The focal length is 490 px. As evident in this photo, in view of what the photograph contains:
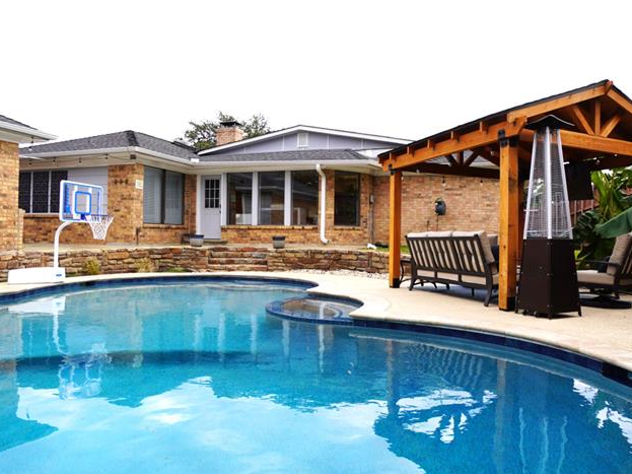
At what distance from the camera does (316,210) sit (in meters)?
16.4

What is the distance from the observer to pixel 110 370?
4.79 meters

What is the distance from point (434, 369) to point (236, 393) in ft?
5.92

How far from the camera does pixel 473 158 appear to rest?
27.9ft

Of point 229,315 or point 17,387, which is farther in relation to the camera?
point 229,315

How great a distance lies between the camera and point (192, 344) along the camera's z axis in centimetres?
577

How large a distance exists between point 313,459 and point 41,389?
2.69m

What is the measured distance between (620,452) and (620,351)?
1.63 m

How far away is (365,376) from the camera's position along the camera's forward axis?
4.39 meters

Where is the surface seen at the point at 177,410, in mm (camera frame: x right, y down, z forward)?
(-998, 1267, 3705)

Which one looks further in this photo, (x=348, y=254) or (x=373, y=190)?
(x=373, y=190)

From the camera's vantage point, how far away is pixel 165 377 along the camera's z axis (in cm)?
456

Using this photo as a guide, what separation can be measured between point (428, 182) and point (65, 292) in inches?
419

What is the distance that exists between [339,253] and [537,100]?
7744mm

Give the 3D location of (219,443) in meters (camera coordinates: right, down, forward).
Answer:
(-0.58, 1.27, 3.10)

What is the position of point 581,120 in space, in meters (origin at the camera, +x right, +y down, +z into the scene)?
(3.76, -1.65, 6.58)

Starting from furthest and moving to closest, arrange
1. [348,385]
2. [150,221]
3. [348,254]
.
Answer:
1. [150,221]
2. [348,254]
3. [348,385]

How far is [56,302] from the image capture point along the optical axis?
8.98 metres

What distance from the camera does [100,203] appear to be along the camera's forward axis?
1238 centimetres

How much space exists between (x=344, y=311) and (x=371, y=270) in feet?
18.4

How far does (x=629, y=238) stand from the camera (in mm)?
6406

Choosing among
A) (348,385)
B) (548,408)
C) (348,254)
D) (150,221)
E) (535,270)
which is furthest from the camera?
(150,221)

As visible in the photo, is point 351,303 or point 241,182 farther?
point 241,182
